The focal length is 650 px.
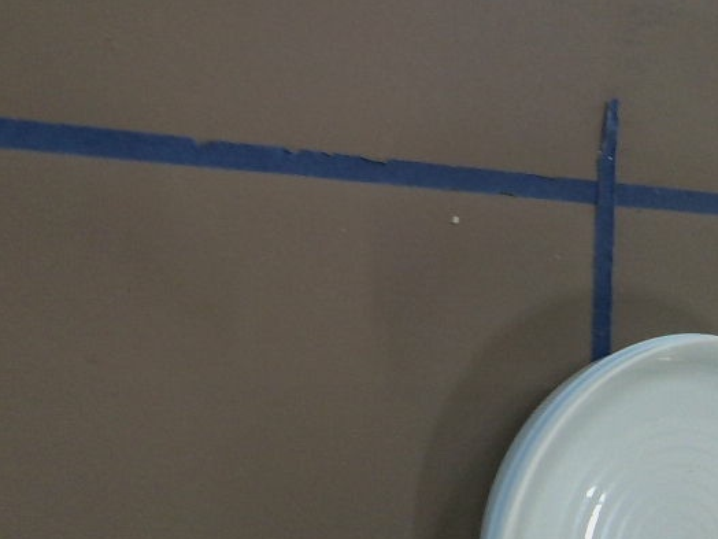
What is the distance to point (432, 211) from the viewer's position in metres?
0.267

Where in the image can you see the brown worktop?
[208, 387]

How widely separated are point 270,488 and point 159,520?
0.042 m

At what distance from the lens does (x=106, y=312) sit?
235mm

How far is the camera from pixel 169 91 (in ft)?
0.786

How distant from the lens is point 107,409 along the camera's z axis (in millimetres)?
234

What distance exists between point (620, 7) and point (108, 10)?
0.714ft

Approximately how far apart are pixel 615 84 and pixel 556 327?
0.113m

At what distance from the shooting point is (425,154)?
26.6 centimetres

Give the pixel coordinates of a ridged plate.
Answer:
[659,483]

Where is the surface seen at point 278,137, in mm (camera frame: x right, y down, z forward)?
(-31, -51, 250)

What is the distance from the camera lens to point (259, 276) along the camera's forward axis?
0.248 metres

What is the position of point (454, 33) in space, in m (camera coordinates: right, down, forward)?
(0.040, -0.099, 0.270)

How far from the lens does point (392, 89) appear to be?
0.263m

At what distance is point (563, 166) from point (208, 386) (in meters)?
0.176

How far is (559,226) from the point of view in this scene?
28.3 centimetres
